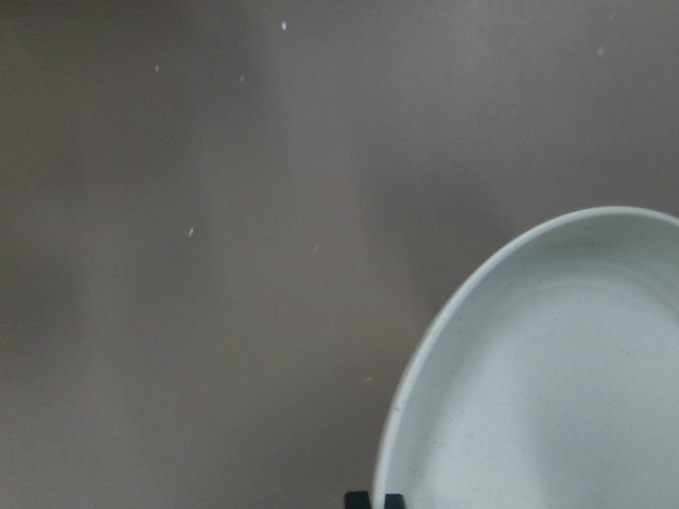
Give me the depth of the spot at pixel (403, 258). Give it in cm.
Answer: approximately 24.1 cm
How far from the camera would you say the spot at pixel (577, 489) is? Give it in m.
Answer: approximately 0.188 m
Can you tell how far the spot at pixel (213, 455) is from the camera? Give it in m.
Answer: approximately 0.218 m
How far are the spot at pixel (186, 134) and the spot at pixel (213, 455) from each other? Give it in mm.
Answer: approximately 144 mm
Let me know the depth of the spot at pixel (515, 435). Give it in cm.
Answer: approximately 18.2 cm
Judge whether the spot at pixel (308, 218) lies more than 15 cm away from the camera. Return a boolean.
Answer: true
